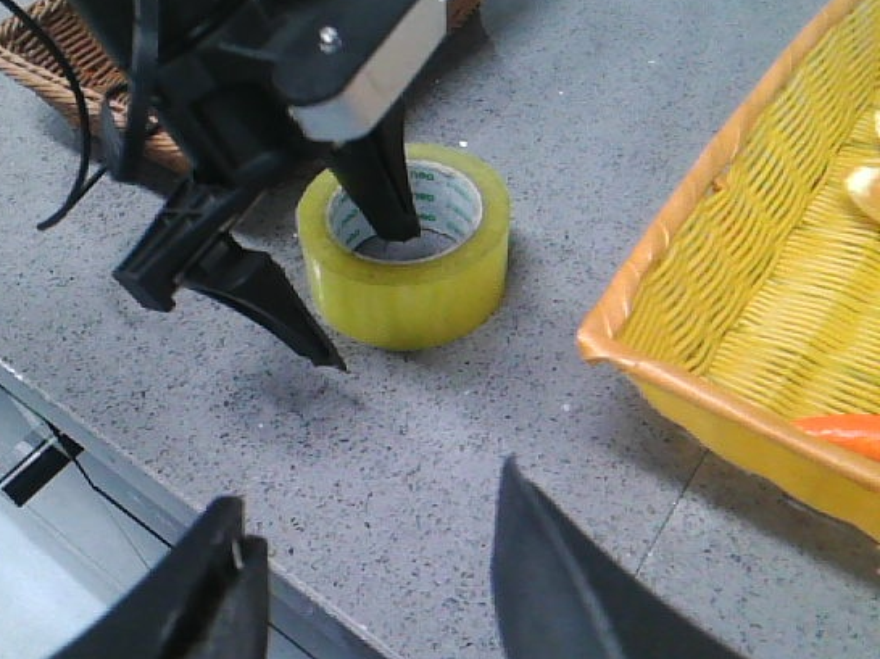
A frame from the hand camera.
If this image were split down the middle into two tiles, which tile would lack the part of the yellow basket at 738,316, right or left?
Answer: left
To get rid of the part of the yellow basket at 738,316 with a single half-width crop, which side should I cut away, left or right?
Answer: right
